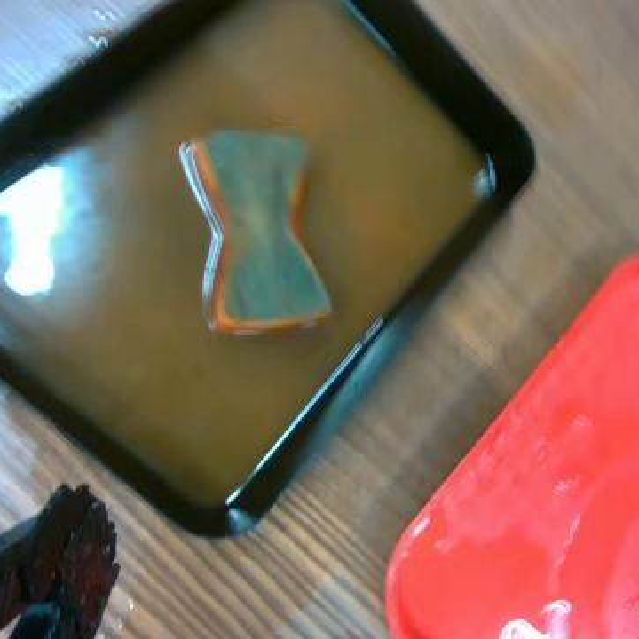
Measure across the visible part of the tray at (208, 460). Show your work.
True size ~ 19.8 cm
Edges: (64, 78), (397, 346)
Size in pixels = sqrt((397 - 64)**2 + (346 - 78)**2) = 427 px
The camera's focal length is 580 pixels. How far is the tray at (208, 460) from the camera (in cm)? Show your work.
Depth = focal length * true size / size in pixels = 580 * 19.8 / 427 = 26.9 cm
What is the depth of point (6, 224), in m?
0.251
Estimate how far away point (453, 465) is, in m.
0.331
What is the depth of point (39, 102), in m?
0.234
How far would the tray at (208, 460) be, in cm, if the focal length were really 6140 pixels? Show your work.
Depth = focal length * true size / size in pixels = 6140 * 19.8 / 427 = 284.7 cm
